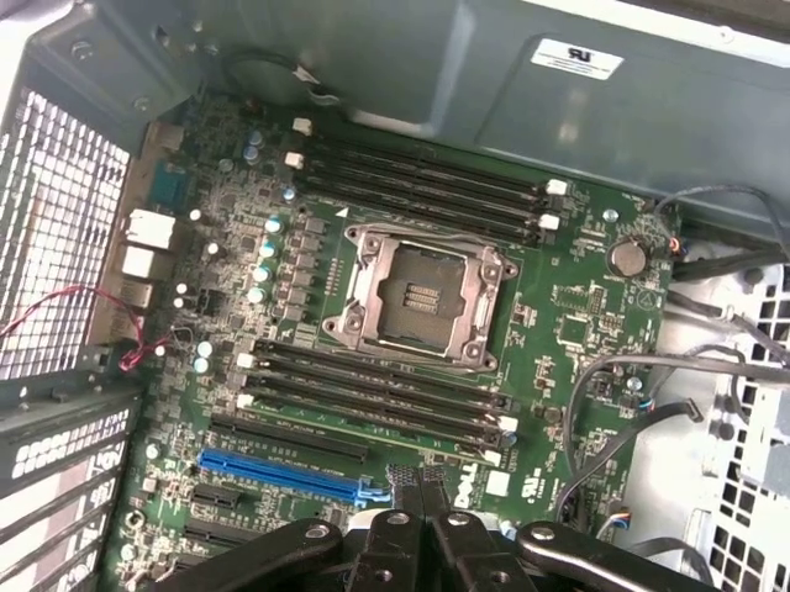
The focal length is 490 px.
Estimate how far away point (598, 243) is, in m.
0.29
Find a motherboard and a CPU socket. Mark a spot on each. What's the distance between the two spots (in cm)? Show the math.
Motherboard: pixel (383, 301), depth ≈ 28.2 cm
CPU socket: pixel (424, 289), depth ≈ 28.3 cm
Offset across the image ≈ 2.5 cm
Depth offset = 28.3 - 28.2 = 0.1 cm
Total distance = sqrt(offset across the image^2 + depth offset^2) = sqrt(2.5^2 + 0.1^2) = 2.5 cm
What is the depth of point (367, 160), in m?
0.29
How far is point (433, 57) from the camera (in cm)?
20.6
